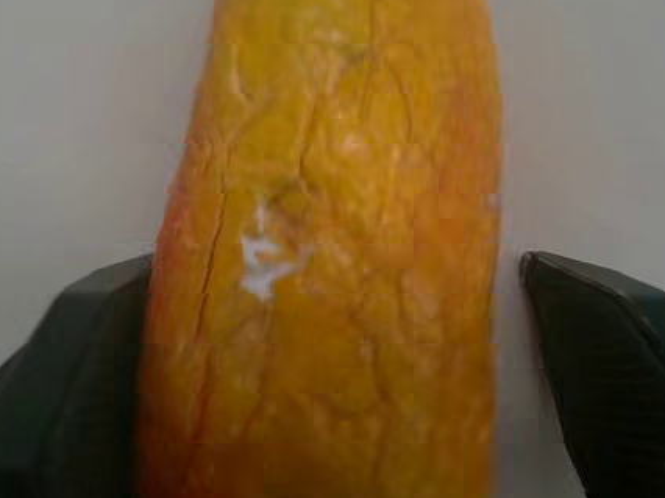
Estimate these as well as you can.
**Question:** Please determine how far apart point (78, 362) and the mango located at (337, 236) are. In cm, please.
**Answer:** Approx. 3 centimeters.

**Question:** Please determine how far apart point (459, 172) and point (266, 439) are. In cm, please.
**Answer:** Approx. 4 centimeters.

**Question:** Please determine how far apart point (209, 389) and point (280, 145) are. In cm, please.
**Answer:** Approx. 3 centimeters.

**Question:** Please determine how far apart point (197, 369) and point (281, 114) are. In cm, please.
**Answer:** Approx. 3 centimeters.

**Question:** Can you tell how far the mango located at (337, 236) is from the camera? In cm, please.
**Answer:** Approx. 6 centimeters.

**Question:** what is distance of point (281, 114) to the camera
In cm, please.
**Answer:** Approx. 7 centimeters.

**Question:** Depth of point (266, 439) from the viewer? In cm, please.
**Answer:** Approx. 6 centimeters.

